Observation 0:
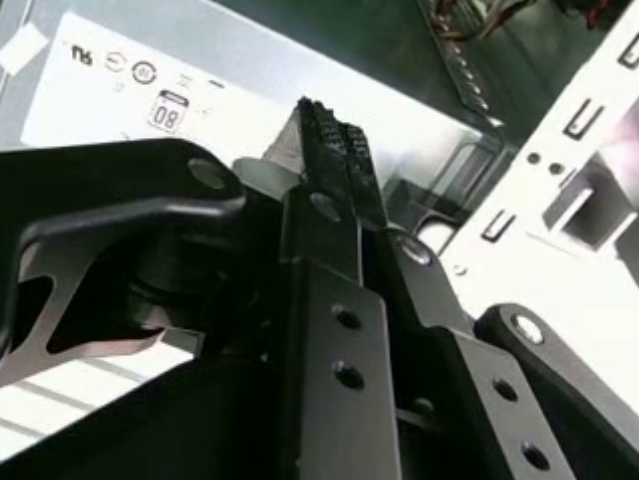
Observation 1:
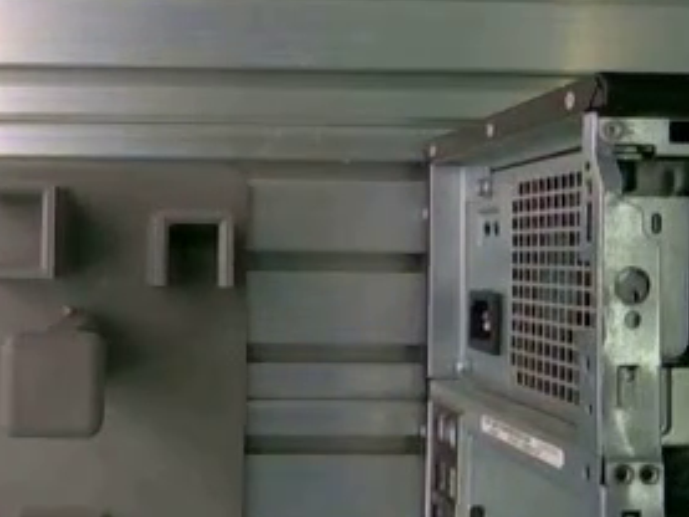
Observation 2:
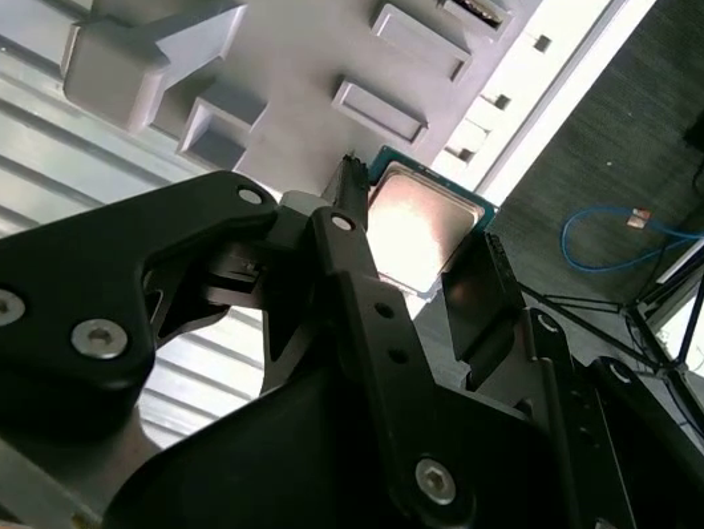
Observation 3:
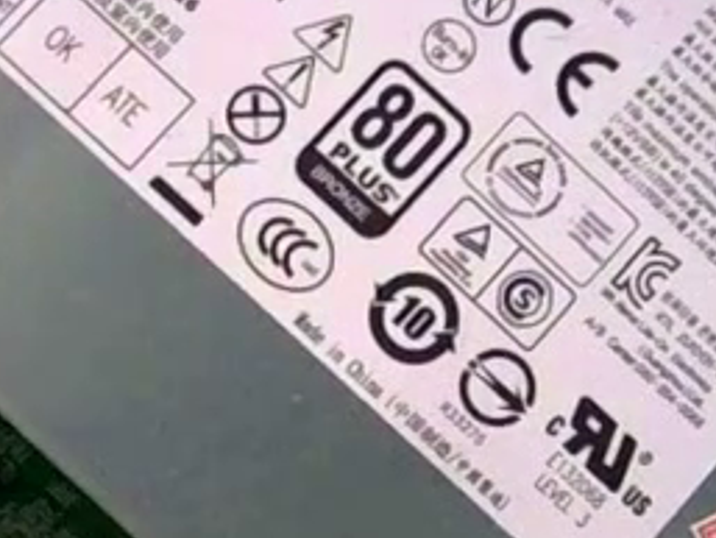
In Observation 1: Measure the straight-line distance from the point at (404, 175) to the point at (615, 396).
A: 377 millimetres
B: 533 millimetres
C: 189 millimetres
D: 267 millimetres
C
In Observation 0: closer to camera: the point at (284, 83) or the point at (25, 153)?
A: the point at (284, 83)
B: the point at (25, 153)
B
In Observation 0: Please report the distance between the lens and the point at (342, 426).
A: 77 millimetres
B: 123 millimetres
A
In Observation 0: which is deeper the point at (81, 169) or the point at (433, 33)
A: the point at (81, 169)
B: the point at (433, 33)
B
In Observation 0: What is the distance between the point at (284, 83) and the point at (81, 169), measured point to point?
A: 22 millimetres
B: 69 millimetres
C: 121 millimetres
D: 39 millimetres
C
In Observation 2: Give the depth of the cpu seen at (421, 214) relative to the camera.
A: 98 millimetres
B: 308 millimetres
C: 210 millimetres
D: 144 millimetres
D
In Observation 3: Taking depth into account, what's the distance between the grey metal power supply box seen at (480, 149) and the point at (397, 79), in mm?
8 millimetres.
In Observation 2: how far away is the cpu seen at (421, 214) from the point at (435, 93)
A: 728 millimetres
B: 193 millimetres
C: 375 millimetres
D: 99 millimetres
B
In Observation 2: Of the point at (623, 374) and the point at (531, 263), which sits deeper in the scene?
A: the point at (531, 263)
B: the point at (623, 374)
A
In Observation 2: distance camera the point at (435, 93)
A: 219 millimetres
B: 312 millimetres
B
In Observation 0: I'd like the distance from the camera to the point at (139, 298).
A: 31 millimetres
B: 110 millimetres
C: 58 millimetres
B
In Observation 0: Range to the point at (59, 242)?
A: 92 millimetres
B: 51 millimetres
A
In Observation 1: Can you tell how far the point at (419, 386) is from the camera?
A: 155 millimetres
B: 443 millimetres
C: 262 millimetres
B
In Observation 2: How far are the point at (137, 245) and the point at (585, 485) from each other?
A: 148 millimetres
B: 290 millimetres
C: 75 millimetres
C
